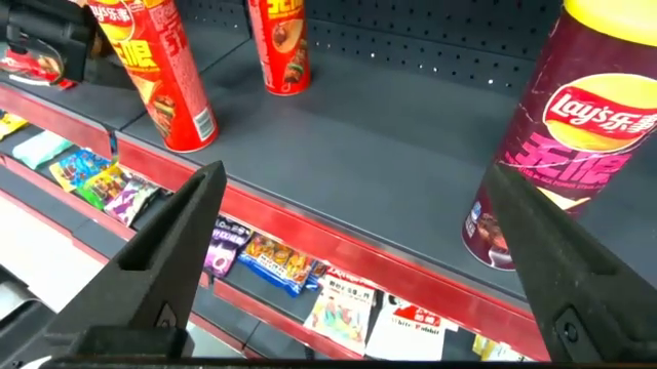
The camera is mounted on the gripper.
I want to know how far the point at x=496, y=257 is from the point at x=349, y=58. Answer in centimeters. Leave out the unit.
37.6
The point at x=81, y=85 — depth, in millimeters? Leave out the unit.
520
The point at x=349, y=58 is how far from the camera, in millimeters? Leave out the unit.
526
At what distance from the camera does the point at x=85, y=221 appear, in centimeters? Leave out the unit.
134.6
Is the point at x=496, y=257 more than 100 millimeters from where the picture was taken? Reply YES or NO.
YES
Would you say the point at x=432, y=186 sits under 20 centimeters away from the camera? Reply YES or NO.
NO
